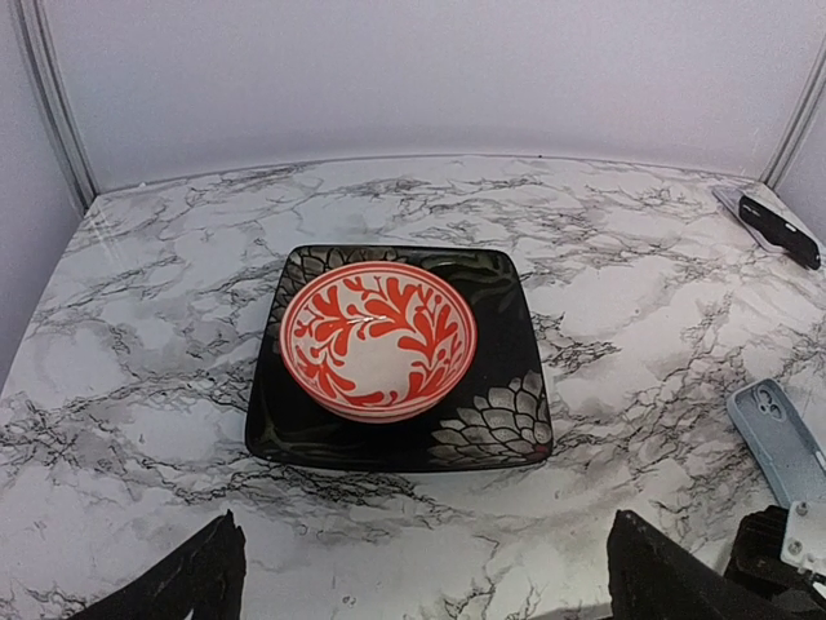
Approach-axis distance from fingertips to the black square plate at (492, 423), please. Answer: Still 161 mm.
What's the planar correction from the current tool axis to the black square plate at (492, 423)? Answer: It's 45 mm right and 90 mm down.
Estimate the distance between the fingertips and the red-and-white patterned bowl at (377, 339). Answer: 212 mm away.
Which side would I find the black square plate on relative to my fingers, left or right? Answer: right
